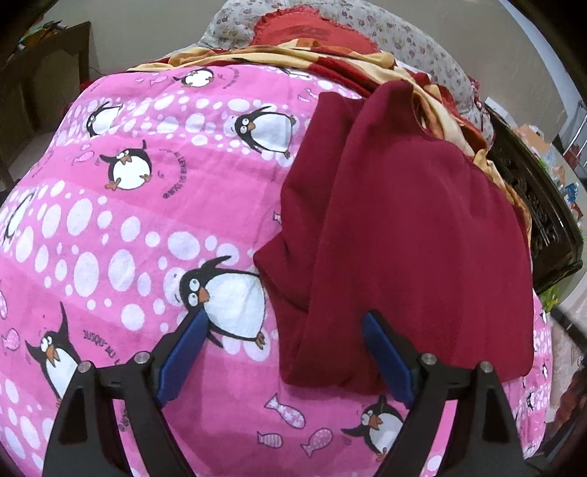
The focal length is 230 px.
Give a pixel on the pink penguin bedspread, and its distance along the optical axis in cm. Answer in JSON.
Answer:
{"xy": [121, 219], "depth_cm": 10.7}

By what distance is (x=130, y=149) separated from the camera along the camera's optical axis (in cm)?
13.0

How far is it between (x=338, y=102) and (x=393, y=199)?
0.277 feet

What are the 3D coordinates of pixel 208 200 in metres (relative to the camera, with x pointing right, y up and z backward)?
(-0.048, 0.032, -0.137)

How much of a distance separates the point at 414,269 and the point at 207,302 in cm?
12.4

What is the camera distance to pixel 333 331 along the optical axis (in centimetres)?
10.4

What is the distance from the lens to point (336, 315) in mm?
107

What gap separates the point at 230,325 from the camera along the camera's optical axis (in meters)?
0.112

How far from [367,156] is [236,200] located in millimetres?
96

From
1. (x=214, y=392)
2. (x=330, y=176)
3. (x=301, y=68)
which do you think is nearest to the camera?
(x=214, y=392)

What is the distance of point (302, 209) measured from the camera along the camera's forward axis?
0.132 m

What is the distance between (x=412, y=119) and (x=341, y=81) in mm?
113

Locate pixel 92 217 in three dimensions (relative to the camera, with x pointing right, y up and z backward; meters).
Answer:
(-0.115, 0.020, -0.098)

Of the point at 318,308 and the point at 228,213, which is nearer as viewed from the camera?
the point at 318,308

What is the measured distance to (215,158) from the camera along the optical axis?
152 mm

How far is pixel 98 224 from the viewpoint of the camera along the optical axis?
0.326 ft

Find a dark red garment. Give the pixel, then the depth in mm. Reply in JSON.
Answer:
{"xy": [410, 235], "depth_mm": 133}

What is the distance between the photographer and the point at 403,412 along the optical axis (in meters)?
0.107

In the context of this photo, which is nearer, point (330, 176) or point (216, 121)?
point (330, 176)
